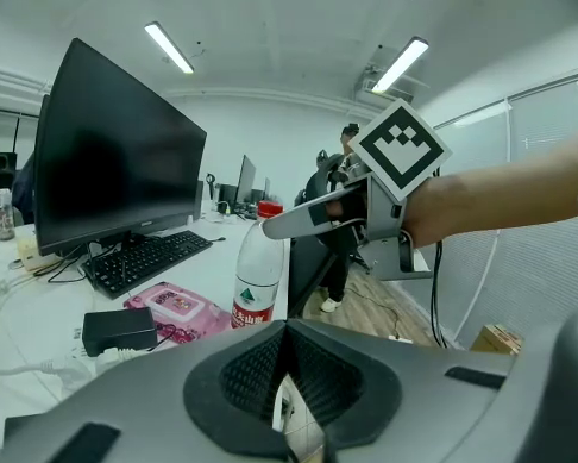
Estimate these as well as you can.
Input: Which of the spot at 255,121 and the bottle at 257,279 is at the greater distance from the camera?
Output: The spot at 255,121.
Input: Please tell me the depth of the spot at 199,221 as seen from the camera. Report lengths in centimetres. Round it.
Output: Approx. 100 cm.
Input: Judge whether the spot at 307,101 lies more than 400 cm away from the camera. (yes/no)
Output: No.
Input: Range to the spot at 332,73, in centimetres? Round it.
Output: Approx. 248 cm.
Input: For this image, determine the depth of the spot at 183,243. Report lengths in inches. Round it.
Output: Approx. 22 in.
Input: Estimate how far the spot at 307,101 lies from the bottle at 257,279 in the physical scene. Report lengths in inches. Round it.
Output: Approx. 138 in.
